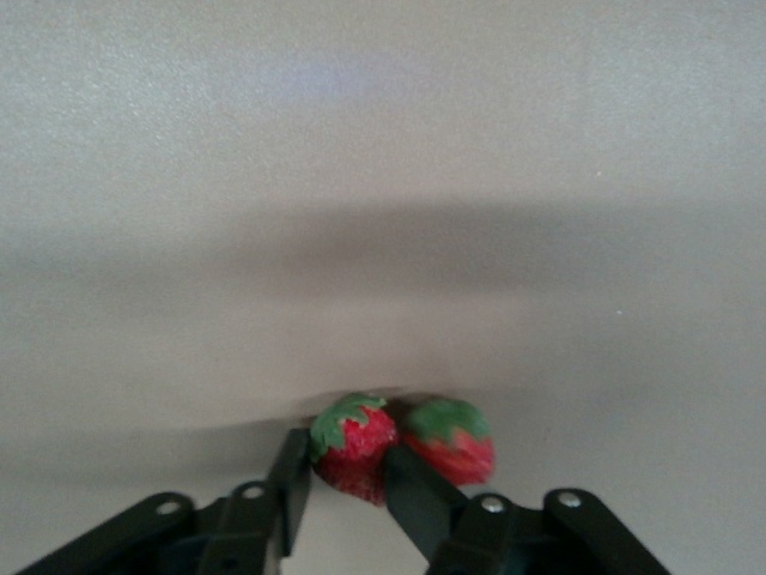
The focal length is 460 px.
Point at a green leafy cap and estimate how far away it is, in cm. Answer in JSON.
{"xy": [326, 431], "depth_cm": 14.8}
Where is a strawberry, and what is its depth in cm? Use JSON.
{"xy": [352, 434], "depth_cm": 14.5}
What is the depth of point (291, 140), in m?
0.14
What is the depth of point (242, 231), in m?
0.14
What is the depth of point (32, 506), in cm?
15.9
